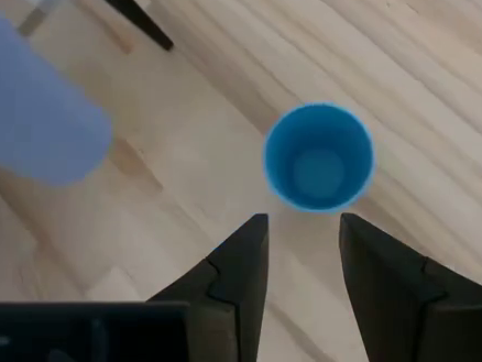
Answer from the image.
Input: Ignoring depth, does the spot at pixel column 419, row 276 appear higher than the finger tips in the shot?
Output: nope
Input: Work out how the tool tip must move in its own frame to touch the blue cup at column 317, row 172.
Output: right: 30 millimeters, down: 73 millimeters, forward: 231 millimeters
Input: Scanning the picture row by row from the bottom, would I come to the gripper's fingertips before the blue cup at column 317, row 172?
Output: yep
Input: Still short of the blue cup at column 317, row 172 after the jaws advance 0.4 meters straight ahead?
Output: nope
